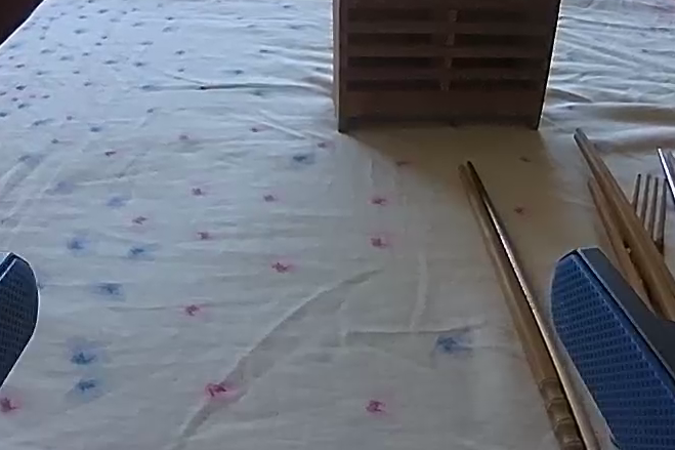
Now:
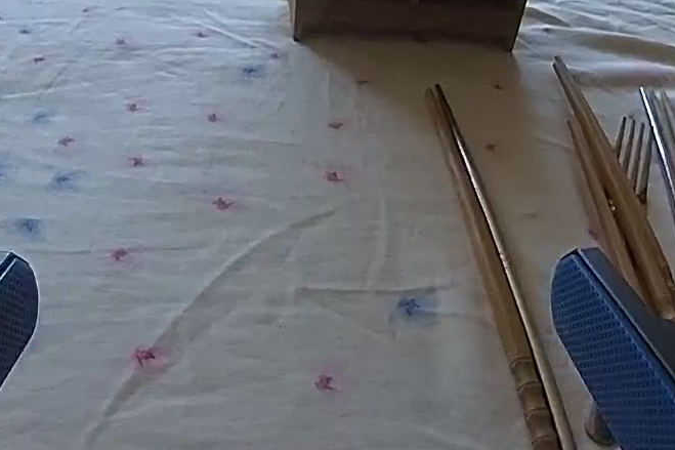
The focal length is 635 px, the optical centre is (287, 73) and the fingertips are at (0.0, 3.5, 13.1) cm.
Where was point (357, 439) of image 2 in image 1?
out of view
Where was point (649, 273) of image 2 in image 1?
[665, 303]
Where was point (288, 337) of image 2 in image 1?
[341, 371]
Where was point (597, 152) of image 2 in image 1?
[615, 206]
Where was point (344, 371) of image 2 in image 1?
[391, 397]
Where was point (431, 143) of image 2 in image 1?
[464, 210]
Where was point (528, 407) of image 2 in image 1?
[555, 419]
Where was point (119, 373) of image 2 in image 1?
[193, 404]
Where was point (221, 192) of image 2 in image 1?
[279, 257]
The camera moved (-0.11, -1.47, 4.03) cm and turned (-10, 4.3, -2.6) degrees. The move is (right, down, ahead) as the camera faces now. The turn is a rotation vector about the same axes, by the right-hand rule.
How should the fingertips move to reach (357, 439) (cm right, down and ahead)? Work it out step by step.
Same point in image 1: out of view, so can't triangulate
Estimated depth ≈ 16.7 cm
Right of the camera ≈ 2.1 cm
Down from the camera ≈ 11.0 cm
Offset = (right, down, depth) - fingertips = (2.1, 11.0, 16.7) - (0.0, 3.5, 13.1) = (2.1, 7.5, 3.6) cm
Between the fingers? no
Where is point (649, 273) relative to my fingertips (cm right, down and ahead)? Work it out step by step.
Same point in image 1: (665, 303)
Lens distortion: too large to triangulate
Estimated depth ≈ 21.7 cm
Right of the camera ≈ 14.7 cm
Down from the camera ≈ 8.1 cm
Offset = (right, down, depth) - fingertips = (14.7, 8.1, 21.7) - (0.0, 3.5, 13.1) = (14.7, 4.6, 8.6) cm
Between the fingers? no
